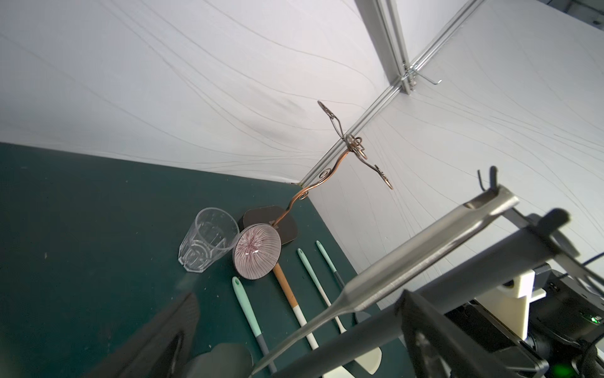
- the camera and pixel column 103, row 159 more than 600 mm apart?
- no
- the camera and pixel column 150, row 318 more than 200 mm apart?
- yes
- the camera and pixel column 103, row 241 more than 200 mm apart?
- yes
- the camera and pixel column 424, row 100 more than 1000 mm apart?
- no
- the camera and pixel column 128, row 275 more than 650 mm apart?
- no
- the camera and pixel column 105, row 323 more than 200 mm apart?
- yes
